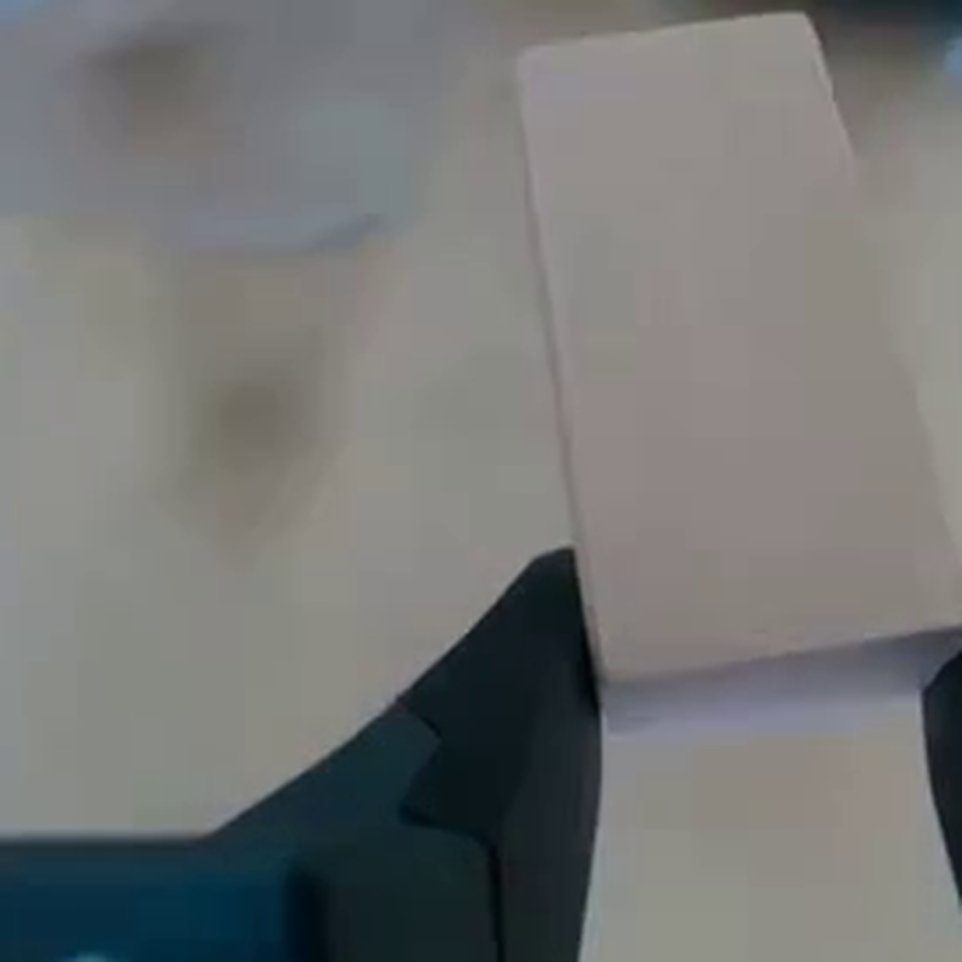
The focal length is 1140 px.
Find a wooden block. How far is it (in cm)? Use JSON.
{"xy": [781, 592], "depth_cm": 9.4}
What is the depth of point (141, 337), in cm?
22.0
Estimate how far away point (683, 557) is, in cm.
9.6
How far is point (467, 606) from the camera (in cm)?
21.2
